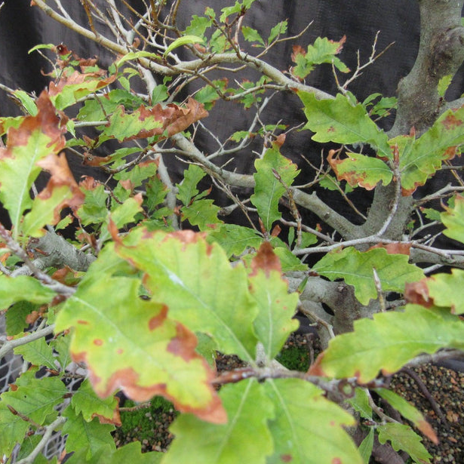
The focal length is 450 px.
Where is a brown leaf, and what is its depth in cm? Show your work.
Position in the image: (170, 118)
Endpoints: (125, 139), (205, 109)
Span in the image = sqrt((205 - 125)^2 + (139 - 109)^2) = 85 px
True span: about 5.3 cm
Depth = focal length * true span / span in the image = 450 * 5.3 / 85 = 28.1 cm
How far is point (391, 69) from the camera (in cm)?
50.6
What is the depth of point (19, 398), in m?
0.286
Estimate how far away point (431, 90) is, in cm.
30.6
